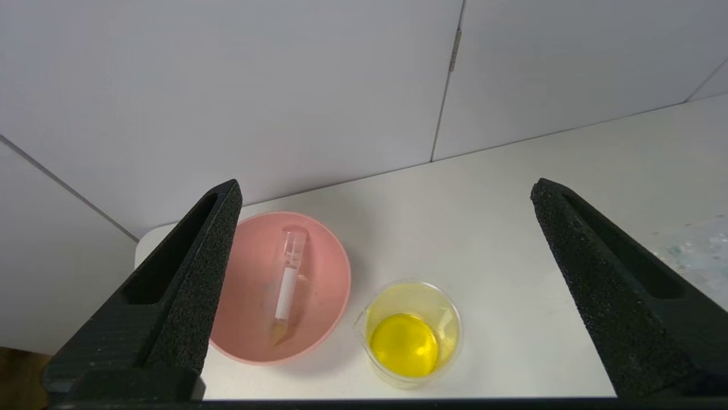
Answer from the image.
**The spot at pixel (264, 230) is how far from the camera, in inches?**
It's roughly 15.7 inches from the lens.

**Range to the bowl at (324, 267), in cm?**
Approximately 39.8 centimetres.

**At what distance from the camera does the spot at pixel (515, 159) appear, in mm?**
503 millimetres, roughly.

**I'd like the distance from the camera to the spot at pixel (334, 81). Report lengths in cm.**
Approximately 33.9 centimetres.

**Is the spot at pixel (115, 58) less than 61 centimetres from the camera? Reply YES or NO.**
YES

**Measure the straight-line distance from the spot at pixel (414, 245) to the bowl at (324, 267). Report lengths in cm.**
11.6 centimetres or so.

